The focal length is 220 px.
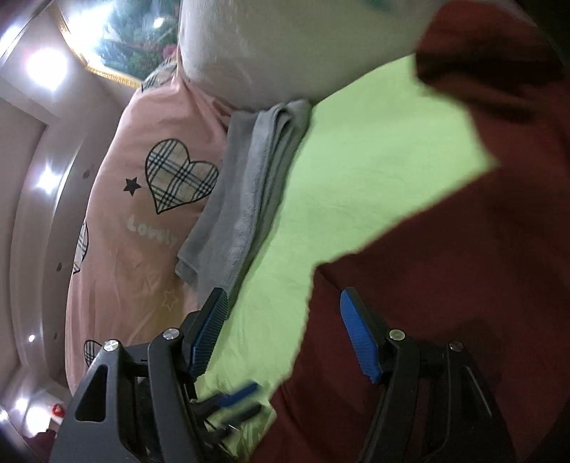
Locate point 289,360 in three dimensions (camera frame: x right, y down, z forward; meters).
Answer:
(0.008, 0.141, 0.218)

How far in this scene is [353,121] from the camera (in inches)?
9.87

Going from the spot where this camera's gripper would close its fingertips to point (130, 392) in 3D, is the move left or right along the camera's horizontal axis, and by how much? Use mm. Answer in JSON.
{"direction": "left", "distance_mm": 57}

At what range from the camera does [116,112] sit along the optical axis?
3.996ft

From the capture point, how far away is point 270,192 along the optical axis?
1.318ft

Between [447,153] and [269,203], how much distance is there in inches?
12.44

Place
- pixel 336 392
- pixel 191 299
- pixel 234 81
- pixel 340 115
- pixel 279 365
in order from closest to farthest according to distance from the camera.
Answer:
pixel 336 392 → pixel 279 365 → pixel 340 115 → pixel 234 81 → pixel 191 299

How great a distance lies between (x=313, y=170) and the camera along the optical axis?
0.31 m

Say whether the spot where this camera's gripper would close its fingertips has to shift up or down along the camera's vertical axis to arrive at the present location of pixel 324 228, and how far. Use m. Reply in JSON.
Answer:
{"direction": "up", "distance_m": 0.044}

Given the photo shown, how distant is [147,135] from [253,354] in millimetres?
551

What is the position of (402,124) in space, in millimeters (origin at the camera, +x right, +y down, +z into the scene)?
(123, -113, 179)

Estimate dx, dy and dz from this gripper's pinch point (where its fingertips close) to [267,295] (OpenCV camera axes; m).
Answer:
(-0.023, 0.051, 0.185)

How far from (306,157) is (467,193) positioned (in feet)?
0.87

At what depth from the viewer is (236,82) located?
46.0cm

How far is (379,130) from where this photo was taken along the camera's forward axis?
0.21 m

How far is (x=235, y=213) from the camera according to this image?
437mm

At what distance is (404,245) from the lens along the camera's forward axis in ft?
0.51

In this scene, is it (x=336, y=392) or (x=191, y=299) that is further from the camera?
(x=191, y=299)

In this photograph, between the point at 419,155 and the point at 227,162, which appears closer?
the point at 419,155

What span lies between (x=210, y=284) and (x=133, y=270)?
0.22 m

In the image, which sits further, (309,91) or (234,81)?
(234,81)

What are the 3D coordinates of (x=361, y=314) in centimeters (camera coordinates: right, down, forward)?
(3.5, 3.5, 8.9)

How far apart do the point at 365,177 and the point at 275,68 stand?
0.34 metres

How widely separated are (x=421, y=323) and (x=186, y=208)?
57.0cm

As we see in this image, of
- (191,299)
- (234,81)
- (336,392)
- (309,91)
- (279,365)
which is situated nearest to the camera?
(336,392)

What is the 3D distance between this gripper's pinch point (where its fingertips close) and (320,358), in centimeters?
9.4

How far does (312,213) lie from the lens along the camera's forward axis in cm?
28.9
